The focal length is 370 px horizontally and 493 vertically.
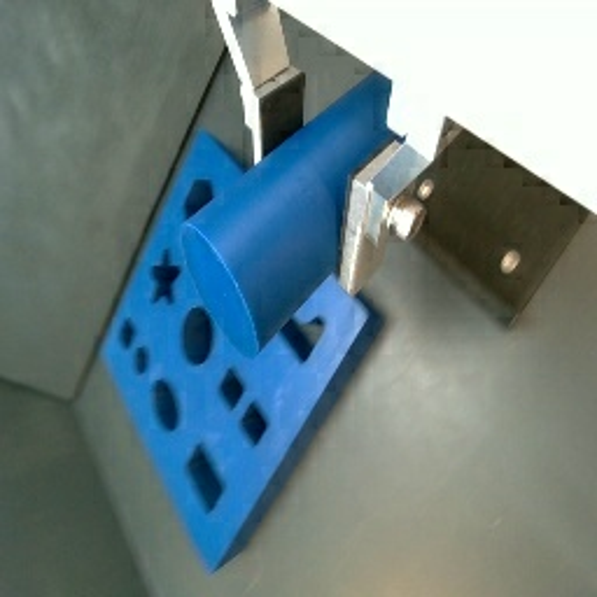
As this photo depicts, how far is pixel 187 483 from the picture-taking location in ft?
1.13

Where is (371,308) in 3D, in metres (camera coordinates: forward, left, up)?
(0.321, -0.071, -0.005)

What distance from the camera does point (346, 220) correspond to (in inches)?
4.73

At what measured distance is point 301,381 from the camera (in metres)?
0.29

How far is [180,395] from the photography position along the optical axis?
35.8 centimetres

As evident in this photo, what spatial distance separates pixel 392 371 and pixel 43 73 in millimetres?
433

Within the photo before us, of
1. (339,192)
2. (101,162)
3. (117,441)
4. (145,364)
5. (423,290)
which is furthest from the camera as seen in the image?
(117,441)

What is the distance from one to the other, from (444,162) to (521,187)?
57 mm

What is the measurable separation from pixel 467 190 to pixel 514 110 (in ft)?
0.79

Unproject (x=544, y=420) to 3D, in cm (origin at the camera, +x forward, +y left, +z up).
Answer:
(25.5, -17.8, -6.3)

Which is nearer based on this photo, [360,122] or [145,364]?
[360,122]

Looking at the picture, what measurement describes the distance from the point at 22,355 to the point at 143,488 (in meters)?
0.22

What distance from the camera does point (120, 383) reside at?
0.40 m

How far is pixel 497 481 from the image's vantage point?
0.873ft

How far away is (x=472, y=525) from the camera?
0.892 feet

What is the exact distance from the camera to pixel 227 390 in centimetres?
34.0

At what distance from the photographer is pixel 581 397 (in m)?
0.24

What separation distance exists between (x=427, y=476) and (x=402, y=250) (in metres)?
0.14

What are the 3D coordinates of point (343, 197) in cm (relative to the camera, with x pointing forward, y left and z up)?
(12.9, -1.8, 2.7)

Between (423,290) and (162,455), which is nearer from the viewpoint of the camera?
(423,290)

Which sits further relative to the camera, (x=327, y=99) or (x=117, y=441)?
(x=117, y=441)

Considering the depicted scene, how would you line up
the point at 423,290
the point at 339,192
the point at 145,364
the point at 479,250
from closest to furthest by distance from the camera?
the point at 339,192, the point at 479,250, the point at 423,290, the point at 145,364

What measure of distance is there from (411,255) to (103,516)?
43.2 centimetres
